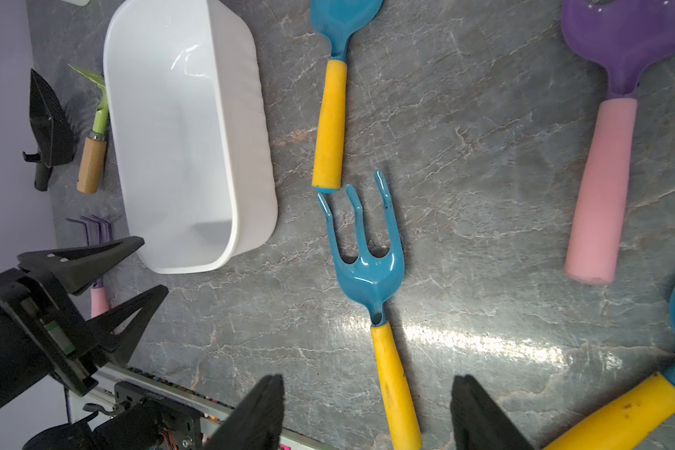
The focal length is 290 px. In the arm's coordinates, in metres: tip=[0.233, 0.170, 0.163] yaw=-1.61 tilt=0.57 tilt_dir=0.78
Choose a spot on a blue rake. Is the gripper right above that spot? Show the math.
Blue rake: pixel (367, 269)
Going straight down, the gripper lands at: (446, 281)
Gap right in the image ≈ -0.065 m
Gap up in the image ≈ 0.005 m
Image right, in the arm's axes = (cos(yaw), sin(yaw)) = (cos(-1.61), sin(-1.61)) = (-0.039, -0.999)
Image up, in the arm's axes = (-sin(yaw), cos(yaw)) = (0.999, -0.039)
Move = gap right * image right + gap up * image up = -0.065 * (-0.039, -0.999) + 0.005 * (0.999, -0.039) = (0.008, 0.065) m
New position = tip + move = (0.233, 0.170) + (0.008, 0.065) = (0.241, 0.235) m
Length of the move = sqrt(0.008^2 + 0.065^2) = 0.065 m
Lined up (within 0.02 m)? 0.065 >= 0.02, so no
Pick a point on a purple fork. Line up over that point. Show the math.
Purple fork: pixel (608, 164)
Going straight down, the gripper lands at: (446, 281)
Gap right in the image ≈ 0.093 m
Gap up in the image ≈ 0.080 m
Image right, in the arm's axes = (cos(yaw), sin(yaw)) = (cos(-1.61), sin(-1.61)) = (-0.039, -0.999)
Image up, in the arm's axes = (-sin(yaw), cos(yaw)) = (0.999, -0.039)
Move = gap right * image right + gap up * image up = 0.093 * (-0.039, -0.999) + 0.080 * (0.999, -0.039) = (0.076, -0.096) m
New position = tip + move = (0.233, 0.170) + (0.076, -0.096) = (0.309, 0.074) m
Length of the move = sqrt(0.076^2 + (-0.096)^2) = 0.122 m
Lined up already (within 0.02 m)? 0.122 >= 0.02, so no
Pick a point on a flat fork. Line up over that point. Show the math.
Flat fork: pixel (331, 110)
Going straight down, the gripper lands at: (446, 281)
Gap right in the image ≈ -0.094 m
Gap up in the image ≈ 0.129 m
Image right, in the arm's axes = (cos(yaw), sin(yaw)) = (cos(-1.61), sin(-1.61)) = (-0.039, -0.999)
Image up, in the arm's axes = (-sin(yaw), cos(yaw)) = (0.999, -0.039)
Move = gap right * image right + gap up * image up = -0.094 * (-0.039, -0.999) + 0.129 * (0.999, -0.039) = (0.133, 0.089) m
New position = tip + move = (0.233, 0.170) + (0.133, 0.089) = (0.366, 0.259) m
Length of the move = sqrt(0.133^2 + 0.089^2) = 0.160 m
Lined up already (within 0.02 m)? 0.160 >= 0.02, so no
